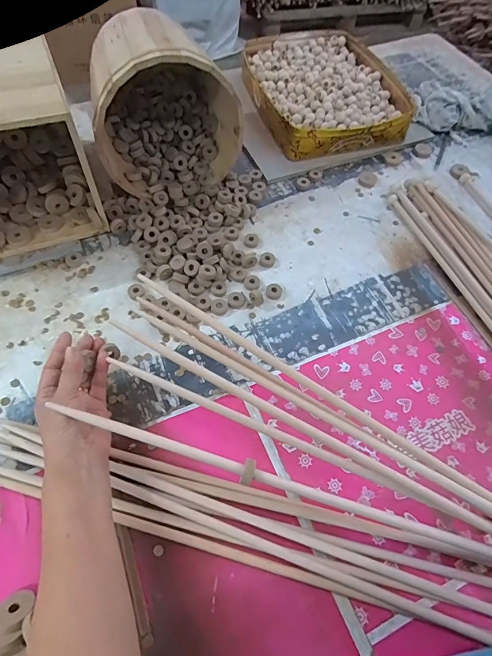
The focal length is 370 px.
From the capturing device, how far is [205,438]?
1.533 ft

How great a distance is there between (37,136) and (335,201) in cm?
52.0

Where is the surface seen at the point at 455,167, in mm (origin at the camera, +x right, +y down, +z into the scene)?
(417, -319, 732)

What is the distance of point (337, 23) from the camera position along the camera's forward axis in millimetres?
2130

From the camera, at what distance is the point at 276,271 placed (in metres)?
0.601

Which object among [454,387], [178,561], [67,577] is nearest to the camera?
[67,577]

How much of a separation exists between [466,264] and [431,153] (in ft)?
0.992

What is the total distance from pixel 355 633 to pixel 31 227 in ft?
2.242

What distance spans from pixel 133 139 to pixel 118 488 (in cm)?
56.2

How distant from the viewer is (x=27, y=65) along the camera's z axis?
1.604 feet

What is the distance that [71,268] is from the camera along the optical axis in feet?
1.904

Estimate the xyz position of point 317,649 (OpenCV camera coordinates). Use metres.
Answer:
(0.070, 0.314, 0.360)

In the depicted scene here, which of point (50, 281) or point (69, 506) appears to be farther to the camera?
point (50, 281)

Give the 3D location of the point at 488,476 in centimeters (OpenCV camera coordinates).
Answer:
(29.8, 18.2, 45.2)

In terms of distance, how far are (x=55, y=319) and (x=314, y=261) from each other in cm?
41.1

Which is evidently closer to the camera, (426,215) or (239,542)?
(239,542)

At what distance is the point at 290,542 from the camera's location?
0.403 m

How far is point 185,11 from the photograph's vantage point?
5.622 feet

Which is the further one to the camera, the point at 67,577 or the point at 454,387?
the point at 454,387

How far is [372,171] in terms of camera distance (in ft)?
2.395

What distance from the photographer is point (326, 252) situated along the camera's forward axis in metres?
0.622

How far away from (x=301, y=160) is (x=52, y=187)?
1.485 feet

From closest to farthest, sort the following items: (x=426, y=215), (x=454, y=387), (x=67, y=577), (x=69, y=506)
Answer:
(x=67, y=577), (x=69, y=506), (x=454, y=387), (x=426, y=215)
